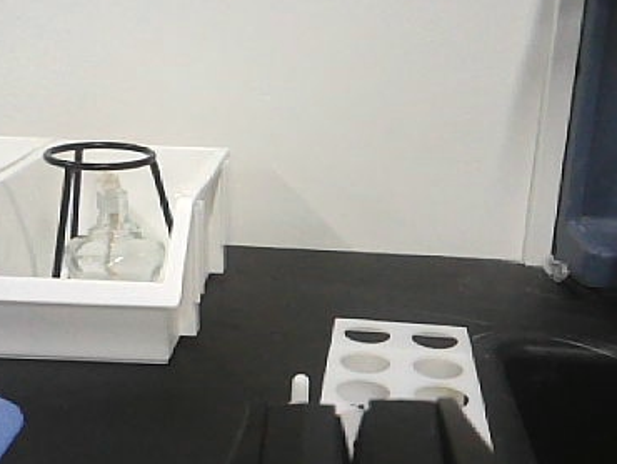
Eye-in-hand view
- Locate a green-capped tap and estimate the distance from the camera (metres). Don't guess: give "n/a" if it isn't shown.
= n/a
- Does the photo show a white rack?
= yes
